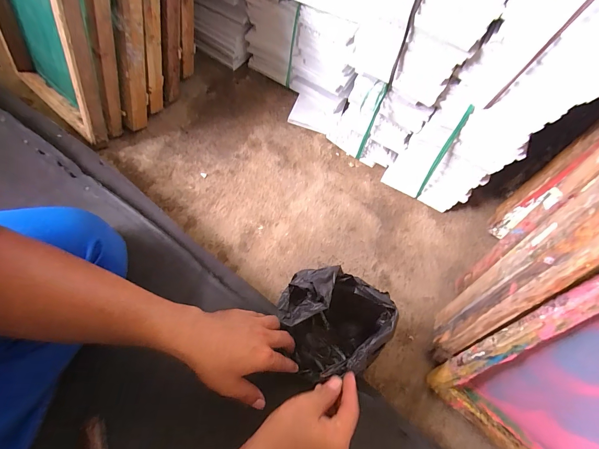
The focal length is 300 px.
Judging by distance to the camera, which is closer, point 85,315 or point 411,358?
point 85,315

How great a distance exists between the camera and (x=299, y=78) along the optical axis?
0.716 meters

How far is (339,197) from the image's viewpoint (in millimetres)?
654

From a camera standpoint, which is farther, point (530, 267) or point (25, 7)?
point (25, 7)

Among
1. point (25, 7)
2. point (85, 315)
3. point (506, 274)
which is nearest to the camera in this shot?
point (85, 315)

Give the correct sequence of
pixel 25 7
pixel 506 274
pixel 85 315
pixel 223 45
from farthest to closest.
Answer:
pixel 223 45 → pixel 25 7 → pixel 506 274 → pixel 85 315

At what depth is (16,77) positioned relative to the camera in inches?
25.75

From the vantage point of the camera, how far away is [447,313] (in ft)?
1.749

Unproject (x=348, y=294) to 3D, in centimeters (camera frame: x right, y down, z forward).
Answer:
(9.0, 12.7, 54.5)

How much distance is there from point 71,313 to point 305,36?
617 millimetres

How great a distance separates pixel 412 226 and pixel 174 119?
59.6cm

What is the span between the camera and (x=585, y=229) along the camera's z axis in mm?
357

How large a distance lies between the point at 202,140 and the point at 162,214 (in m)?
0.218

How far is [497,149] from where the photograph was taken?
0.499 meters

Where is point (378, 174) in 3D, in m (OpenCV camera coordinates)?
(0.178, -0.114, 0.678)

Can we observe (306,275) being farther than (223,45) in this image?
No

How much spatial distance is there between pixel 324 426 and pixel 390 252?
36.6 cm

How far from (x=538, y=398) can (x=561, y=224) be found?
10.84 inches

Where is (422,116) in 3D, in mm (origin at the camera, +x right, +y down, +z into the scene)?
(216, -191, 529)

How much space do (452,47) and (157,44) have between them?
0.536m

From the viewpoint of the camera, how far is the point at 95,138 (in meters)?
0.597

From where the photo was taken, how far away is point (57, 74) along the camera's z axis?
1.983 feet

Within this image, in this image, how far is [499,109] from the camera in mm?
447
